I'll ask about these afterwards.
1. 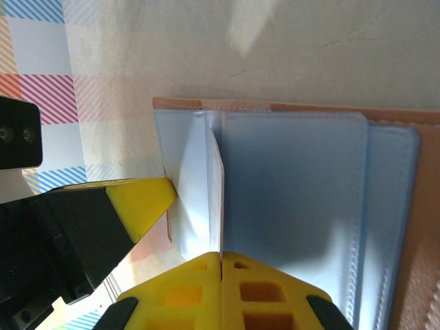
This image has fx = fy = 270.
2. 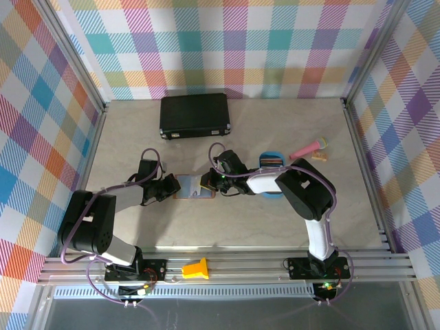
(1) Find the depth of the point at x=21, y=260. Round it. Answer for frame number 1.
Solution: approximately 14 centimetres
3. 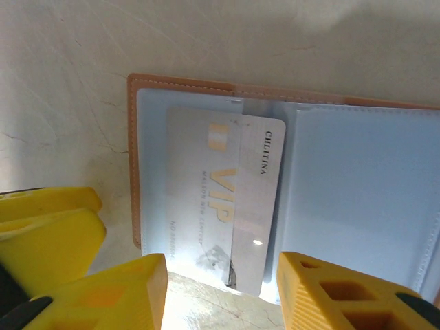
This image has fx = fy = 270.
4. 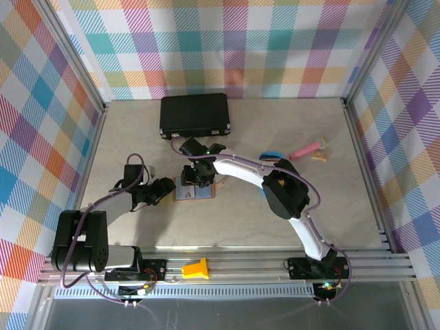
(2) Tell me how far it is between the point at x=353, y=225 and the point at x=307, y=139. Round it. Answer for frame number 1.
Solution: approximately 3 centimetres
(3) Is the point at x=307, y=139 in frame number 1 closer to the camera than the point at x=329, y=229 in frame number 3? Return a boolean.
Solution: true
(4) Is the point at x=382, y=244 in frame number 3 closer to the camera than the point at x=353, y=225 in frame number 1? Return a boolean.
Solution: false
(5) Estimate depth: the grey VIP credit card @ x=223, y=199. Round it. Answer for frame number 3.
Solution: approximately 12 centimetres
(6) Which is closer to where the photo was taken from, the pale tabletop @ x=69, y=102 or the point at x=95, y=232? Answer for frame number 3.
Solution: the point at x=95, y=232
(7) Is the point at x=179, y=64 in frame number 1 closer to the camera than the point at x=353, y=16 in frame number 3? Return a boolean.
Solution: false
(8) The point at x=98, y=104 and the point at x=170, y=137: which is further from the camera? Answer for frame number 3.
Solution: the point at x=98, y=104
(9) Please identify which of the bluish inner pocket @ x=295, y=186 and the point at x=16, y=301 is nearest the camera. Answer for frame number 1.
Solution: the bluish inner pocket @ x=295, y=186
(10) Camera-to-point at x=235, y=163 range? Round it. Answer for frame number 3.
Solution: approximately 11 centimetres
